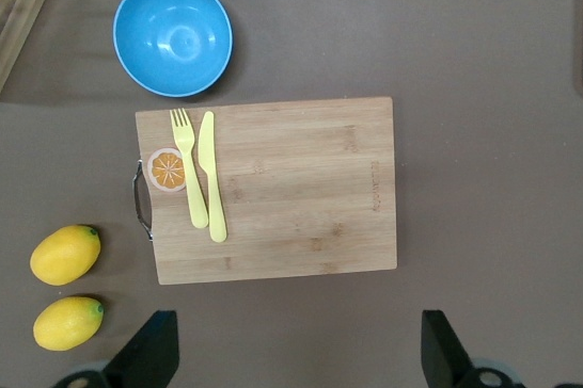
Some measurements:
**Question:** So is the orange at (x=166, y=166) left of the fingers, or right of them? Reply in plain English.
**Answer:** From the hand's current position, the orange at (x=166, y=166) is to the left.

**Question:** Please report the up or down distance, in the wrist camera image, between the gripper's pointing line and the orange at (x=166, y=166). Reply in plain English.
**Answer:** According to the wrist camera, the orange at (x=166, y=166) sits relative to the claw's center line at 1.0 inches up.

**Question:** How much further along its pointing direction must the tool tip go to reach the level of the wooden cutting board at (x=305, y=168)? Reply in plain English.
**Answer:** Depth-wise, along the approach, the wooden cutting board lies in front of the fingers by 15.0 inches.

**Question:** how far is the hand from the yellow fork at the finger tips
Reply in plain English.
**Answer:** From the fingertips, the distance to the yellow fork comes to 16.2 inches.

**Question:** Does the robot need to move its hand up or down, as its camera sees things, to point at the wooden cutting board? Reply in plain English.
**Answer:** To point straight at the wooden cutting board, the robot's hand shifts in its camera picture up.

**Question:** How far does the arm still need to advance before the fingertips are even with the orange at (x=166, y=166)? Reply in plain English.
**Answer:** The orange at (x=166, y=166) lies ahead of the gripper tips, along the gripper axis, by 14.6 inches.

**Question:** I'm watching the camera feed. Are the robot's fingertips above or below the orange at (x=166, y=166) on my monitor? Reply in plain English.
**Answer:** The robot's fingertips appear below the orange at (x=166, y=166) in the photo.

